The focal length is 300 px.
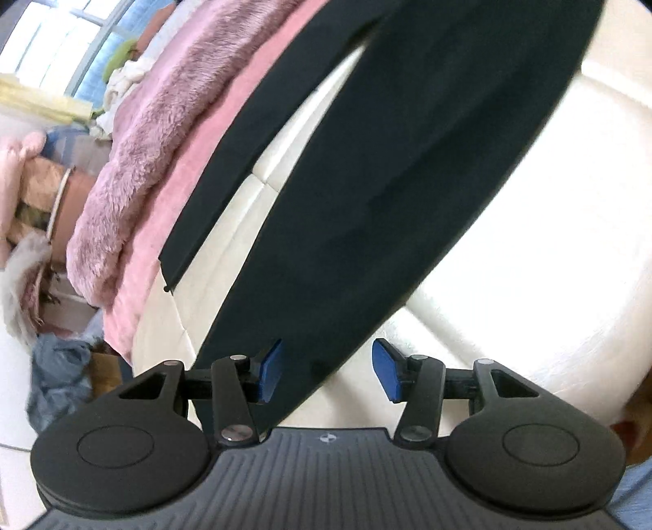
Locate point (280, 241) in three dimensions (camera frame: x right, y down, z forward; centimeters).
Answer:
(-3.7, -2.5, 23.5)

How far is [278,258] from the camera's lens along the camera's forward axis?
233mm

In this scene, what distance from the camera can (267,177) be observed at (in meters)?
0.30

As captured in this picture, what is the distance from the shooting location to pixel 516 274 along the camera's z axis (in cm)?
13.3

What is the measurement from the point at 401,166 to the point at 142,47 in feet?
8.39

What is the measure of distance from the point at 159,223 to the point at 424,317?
0.43 meters

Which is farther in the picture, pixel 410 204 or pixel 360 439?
pixel 410 204

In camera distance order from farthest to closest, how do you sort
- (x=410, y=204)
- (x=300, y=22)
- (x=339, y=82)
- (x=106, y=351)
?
(x=106, y=351)
(x=300, y=22)
(x=339, y=82)
(x=410, y=204)

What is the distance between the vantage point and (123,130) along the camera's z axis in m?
1.16

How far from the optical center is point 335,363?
0.617 feet

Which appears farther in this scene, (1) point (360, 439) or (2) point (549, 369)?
(2) point (549, 369)

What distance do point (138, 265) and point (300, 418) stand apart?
0.41 m

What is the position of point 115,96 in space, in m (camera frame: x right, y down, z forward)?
(-1.459, -1.210, 1.439)

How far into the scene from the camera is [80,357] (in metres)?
0.88

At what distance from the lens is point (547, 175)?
0.420 feet

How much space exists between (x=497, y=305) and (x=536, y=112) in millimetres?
120

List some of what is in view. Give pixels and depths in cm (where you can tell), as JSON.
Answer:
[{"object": "white quilted mattress", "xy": [509, 252], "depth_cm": 13.7}, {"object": "blue bag", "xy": [61, 367]}, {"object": "pink sheet", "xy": [163, 228], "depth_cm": 42.9}]

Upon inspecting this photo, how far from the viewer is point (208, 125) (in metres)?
0.40
